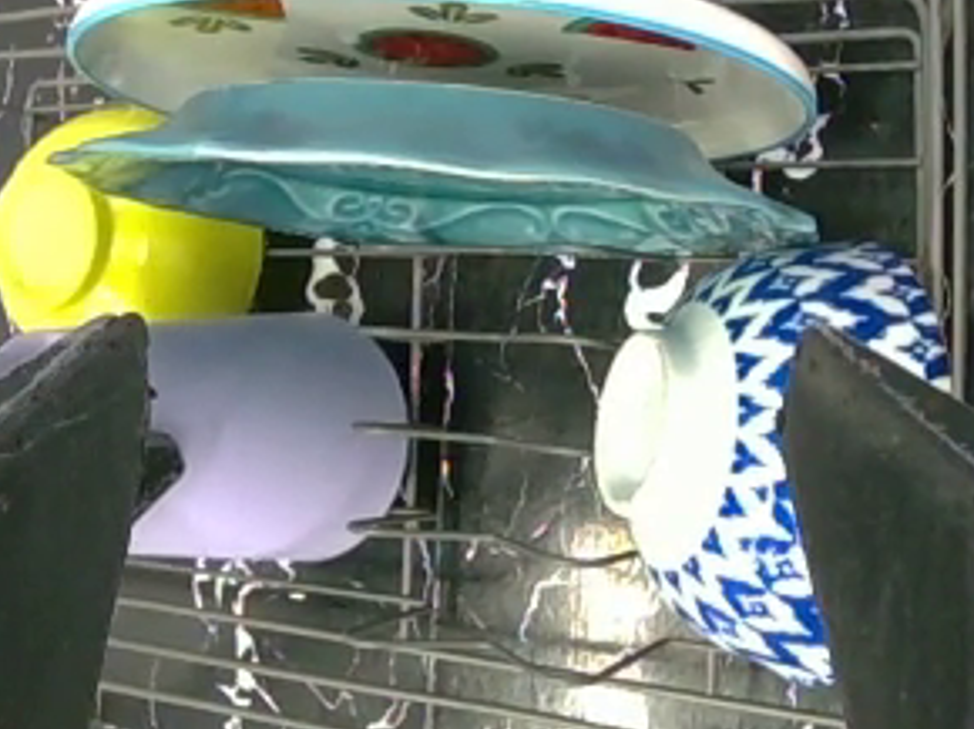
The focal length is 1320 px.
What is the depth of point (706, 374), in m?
0.322
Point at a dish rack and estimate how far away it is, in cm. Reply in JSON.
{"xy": [471, 693], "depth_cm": 46.3}
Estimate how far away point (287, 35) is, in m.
0.368
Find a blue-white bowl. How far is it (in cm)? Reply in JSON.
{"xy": [690, 418], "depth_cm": 32.1}
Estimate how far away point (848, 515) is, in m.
0.122
